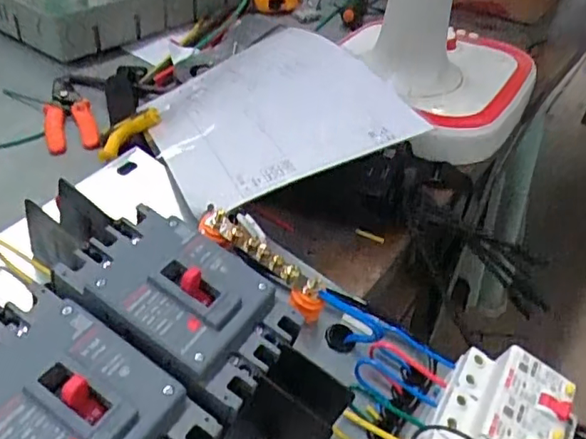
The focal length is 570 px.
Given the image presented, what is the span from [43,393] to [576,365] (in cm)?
133.5

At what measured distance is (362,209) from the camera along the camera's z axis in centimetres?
49.3

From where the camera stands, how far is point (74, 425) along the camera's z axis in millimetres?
258

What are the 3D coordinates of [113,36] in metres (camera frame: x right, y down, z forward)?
(-0.242, -0.247, 0.764)

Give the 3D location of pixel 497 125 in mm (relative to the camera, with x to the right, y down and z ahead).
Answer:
(223, -103, 618)

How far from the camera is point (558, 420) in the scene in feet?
1.073

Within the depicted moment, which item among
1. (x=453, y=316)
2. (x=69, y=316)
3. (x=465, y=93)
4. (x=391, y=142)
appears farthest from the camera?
(x=453, y=316)

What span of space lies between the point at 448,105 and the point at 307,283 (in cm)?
34.7

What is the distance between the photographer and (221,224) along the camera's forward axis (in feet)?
1.329

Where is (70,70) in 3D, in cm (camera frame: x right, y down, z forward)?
(-28.2, -19.0, 72.0)

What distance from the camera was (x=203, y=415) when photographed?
290 millimetres

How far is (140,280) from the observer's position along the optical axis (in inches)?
12.60

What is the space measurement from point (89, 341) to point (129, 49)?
585 millimetres

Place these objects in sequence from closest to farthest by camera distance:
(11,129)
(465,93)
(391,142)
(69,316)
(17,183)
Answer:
(69,316) < (391,142) < (17,183) < (11,129) < (465,93)

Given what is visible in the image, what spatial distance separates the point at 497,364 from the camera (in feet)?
1.207

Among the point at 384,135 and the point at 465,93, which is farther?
the point at 465,93

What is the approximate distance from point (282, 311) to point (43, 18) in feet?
1.893

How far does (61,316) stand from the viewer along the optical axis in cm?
29.6

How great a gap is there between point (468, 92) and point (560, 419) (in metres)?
0.431

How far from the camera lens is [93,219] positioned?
0.364 meters

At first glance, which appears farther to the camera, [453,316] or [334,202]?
[453,316]

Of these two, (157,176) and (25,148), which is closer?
(157,176)

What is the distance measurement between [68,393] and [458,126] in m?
0.465
